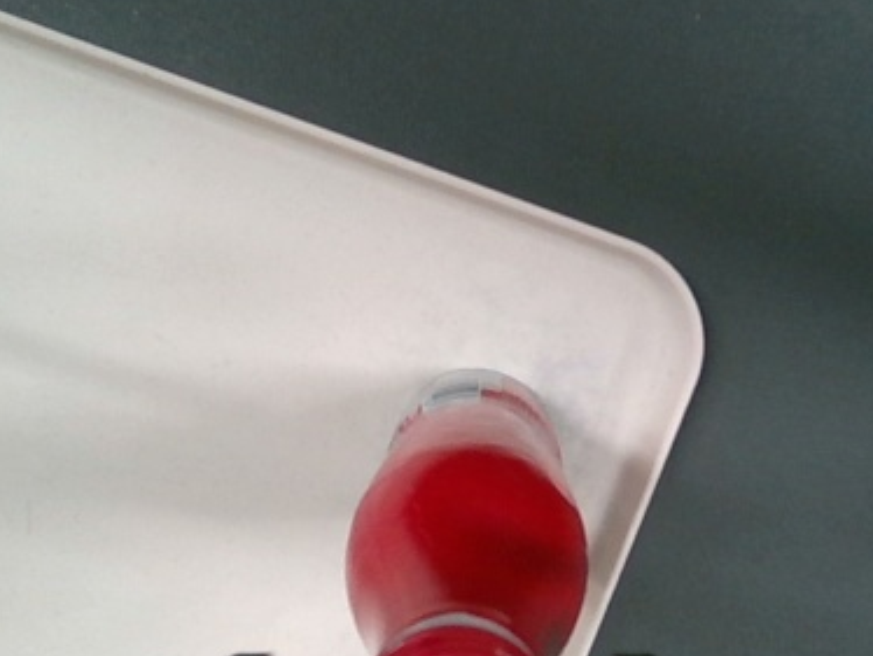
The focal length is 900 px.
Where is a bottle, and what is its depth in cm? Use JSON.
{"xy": [468, 531], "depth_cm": 16.6}
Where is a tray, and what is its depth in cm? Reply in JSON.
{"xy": [89, 325], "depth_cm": 28.8}
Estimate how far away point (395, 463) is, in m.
0.199
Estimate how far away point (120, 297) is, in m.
0.287
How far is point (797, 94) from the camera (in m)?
0.285
